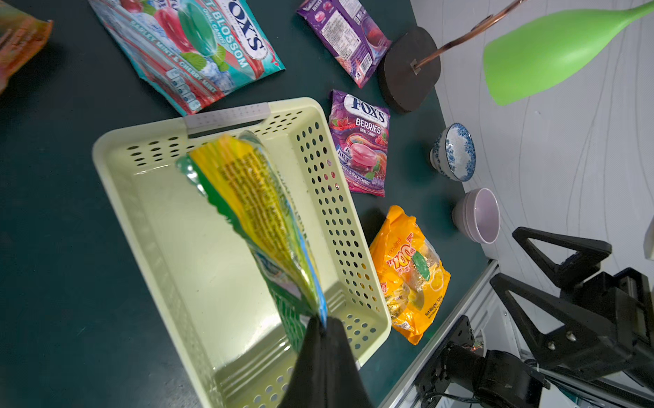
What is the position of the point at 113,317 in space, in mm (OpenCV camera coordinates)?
(-202, 101, 223)

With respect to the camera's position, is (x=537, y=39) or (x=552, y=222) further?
(x=552, y=222)

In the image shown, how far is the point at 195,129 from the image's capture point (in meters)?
0.202

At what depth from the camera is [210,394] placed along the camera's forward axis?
0.670 ft

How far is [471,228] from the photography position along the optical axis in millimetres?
479

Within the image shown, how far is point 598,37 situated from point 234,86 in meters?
0.386

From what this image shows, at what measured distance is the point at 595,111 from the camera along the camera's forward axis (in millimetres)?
408

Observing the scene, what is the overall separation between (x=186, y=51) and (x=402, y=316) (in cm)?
43.5

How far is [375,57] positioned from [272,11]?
0.182 metres

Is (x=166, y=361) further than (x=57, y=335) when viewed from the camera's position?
Yes

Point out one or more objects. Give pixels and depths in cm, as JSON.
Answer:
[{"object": "pale green basket", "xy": [331, 221], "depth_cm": 32.0}]

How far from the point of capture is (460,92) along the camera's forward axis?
21.59 inches

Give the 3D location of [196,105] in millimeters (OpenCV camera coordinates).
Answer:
(-145, -103, 259)

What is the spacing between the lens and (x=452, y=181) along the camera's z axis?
0.551m

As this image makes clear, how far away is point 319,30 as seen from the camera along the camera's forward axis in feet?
1.172

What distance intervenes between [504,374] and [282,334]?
0.373 m

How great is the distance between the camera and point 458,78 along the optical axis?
21.31 inches

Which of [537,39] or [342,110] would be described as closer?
[537,39]
